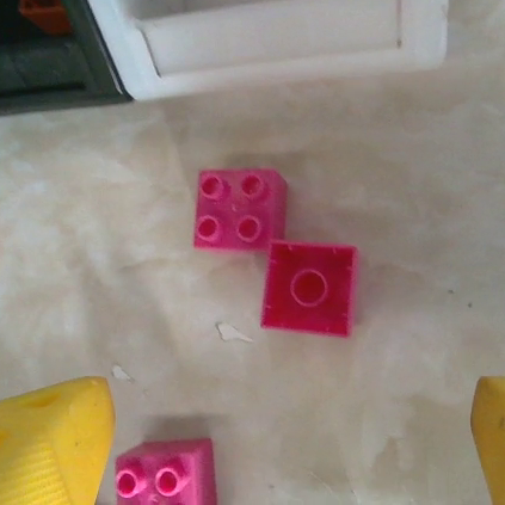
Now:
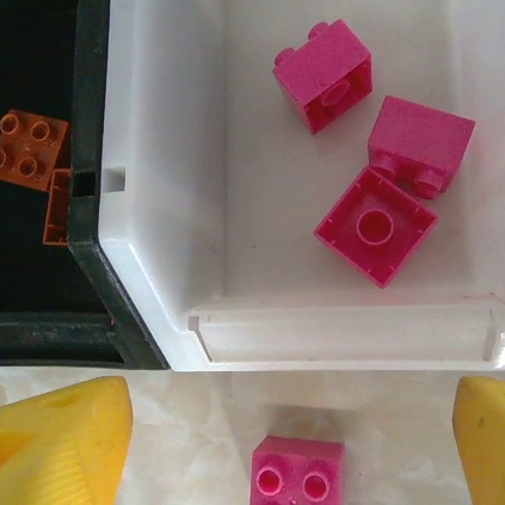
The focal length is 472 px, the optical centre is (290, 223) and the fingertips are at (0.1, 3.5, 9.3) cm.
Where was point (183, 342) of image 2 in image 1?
[134, 51]
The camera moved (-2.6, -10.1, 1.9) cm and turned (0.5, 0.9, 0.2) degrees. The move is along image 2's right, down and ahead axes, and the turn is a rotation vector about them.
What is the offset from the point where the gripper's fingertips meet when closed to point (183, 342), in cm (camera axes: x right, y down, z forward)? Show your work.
Same point in image 1: (134, 51)
Lens distortion: small
Without the rotation = (134, 51) rotated by (-0.5, -0.9, -0.2) degrees = (126, 55)
Parallax in y = 55 - 342 = -287 px
Pixels from centre = 55 - 223 = -168 px
Depth = (focal length * move down - pixels from centre * move ahead) / parallax = (472 * (-10.1) - (-168) * 1.9) / (-287) = (-4767.2 - (-319.2)) / (-287) = -4448 / (-287) = 15.5 cm
Right of the camera = (x - centre x) * depth / focal length = (183 - 290) * 15.5 / 472 = -3.5 cm
Down from the camera = (y - centre y) * depth / focal length = (342 - 223) * 15.5 / 472 = 3.9 cm
From the fingertips = (right, down, depth) - fingertips = (-3.5, 3.9, 15.5) - (0.1, 3.5, 9.3) = (-3.6, 0.4, 6.2) cm
Would closing now pinch that exact spot? no
